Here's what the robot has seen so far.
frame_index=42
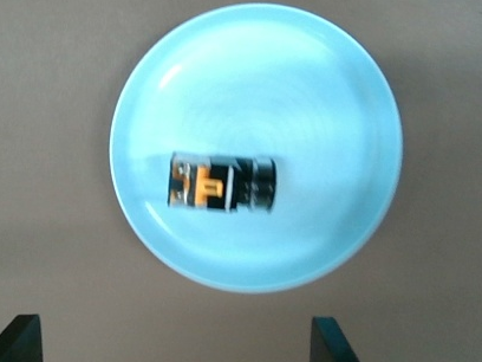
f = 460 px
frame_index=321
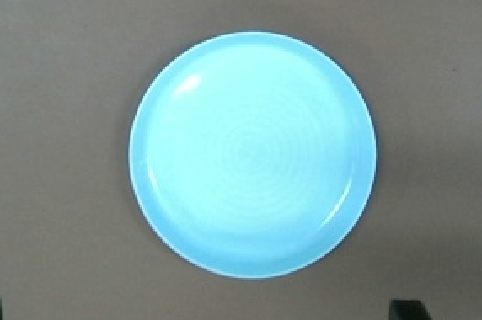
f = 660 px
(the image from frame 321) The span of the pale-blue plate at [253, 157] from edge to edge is nineteen centimetres.
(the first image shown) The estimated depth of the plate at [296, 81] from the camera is twenty-nine centimetres.
